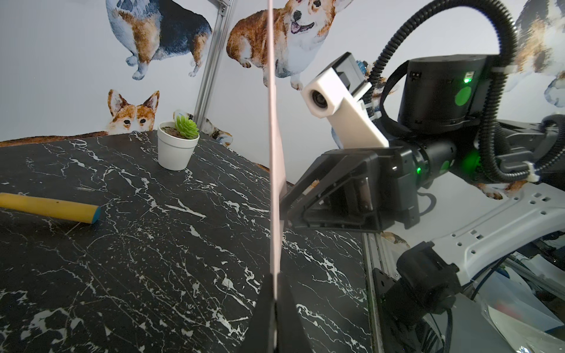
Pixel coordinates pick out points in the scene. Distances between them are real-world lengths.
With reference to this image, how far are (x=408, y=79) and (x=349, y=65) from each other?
74mm

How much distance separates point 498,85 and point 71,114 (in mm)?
686

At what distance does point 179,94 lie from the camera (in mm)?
665

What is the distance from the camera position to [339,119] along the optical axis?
180mm

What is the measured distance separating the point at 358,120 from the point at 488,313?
730 millimetres

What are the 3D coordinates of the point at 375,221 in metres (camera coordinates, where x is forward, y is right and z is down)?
(0.161, 0.081, 0.038)

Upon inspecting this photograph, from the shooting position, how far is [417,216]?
15.6 centimetres

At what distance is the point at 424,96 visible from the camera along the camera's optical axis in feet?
0.585

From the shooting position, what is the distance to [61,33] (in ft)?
1.192

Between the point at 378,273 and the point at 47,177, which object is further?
the point at 378,273

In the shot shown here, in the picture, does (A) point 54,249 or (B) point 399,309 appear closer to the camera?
(A) point 54,249

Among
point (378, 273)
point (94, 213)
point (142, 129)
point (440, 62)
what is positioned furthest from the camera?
point (142, 129)

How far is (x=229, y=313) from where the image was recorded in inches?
10.88

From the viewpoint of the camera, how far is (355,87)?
0.545ft

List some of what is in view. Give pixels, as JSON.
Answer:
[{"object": "pink letter paper", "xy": [276, 152]}]

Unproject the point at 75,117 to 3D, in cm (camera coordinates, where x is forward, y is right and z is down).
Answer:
(44.0, -44.8, -11.4)

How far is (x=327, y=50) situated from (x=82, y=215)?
667mm

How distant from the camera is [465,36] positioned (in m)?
0.485
